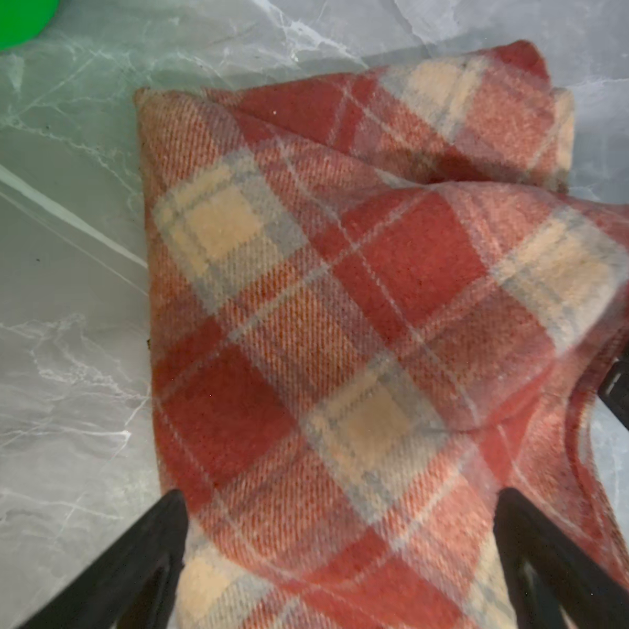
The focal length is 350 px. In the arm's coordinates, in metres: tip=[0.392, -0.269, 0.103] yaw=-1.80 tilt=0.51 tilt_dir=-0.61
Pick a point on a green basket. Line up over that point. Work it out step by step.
Green basket: at (5, 27)
Where the gripper would land: (322, 461)
Offset right in the picture: about -0.116 m
Offset up in the picture: about 0.152 m
Picture right, in the arm's axes = (cos(yaw), sin(yaw)) = (cos(-1.80), sin(-1.80)) = (-0.227, -0.974)
Picture up, in the arm's axes = (-sin(yaw), cos(yaw)) = (0.974, -0.227)
Move = offset right * picture right + offset up * picture up = -0.116 * (-0.227, -0.974) + 0.152 * (0.974, -0.227) = (0.174, 0.078) m
Goal = tip + move = (0.392, -0.269) + (0.174, 0.078) = (0.566, -0.191) m
Distance to move = sqrt(0.174^2 + 0.078^2) = 0.191 m
Lined up to begin with (within 0.02 m)? 0.191 >= 0.02, so no
